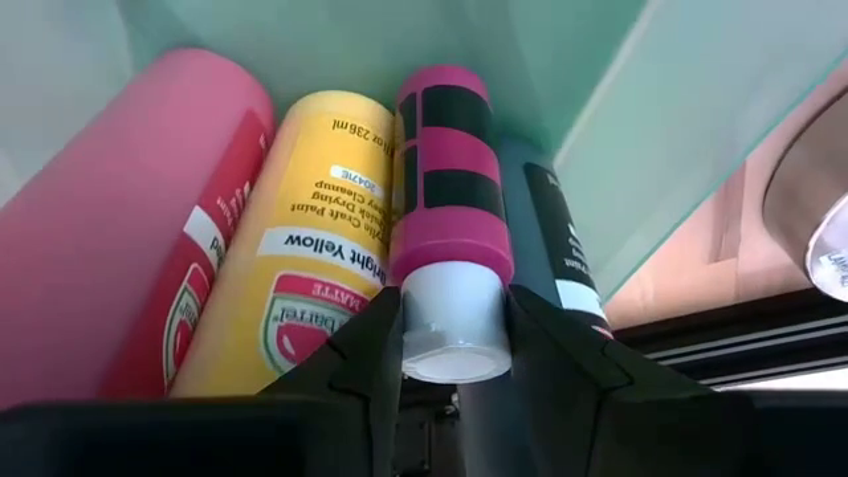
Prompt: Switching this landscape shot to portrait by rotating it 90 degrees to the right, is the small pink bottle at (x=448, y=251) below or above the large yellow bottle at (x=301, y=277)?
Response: below

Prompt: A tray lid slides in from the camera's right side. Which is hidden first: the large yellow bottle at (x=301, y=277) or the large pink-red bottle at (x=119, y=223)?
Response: the large yellow bottle

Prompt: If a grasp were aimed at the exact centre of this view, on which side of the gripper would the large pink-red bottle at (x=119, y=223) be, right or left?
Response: left

